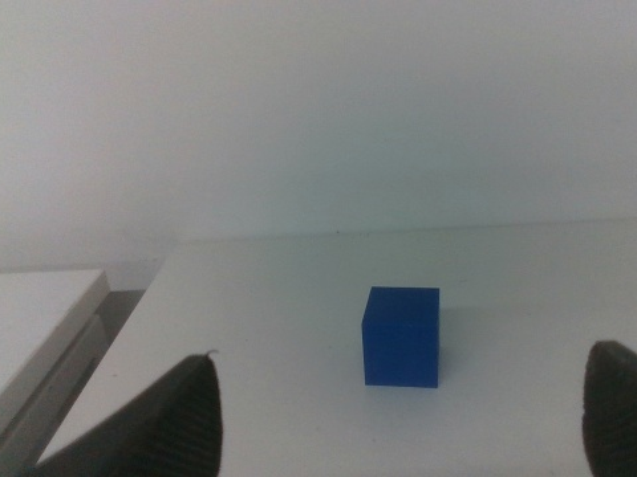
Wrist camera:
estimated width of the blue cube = 0.050 m
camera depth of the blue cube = 0.406 m
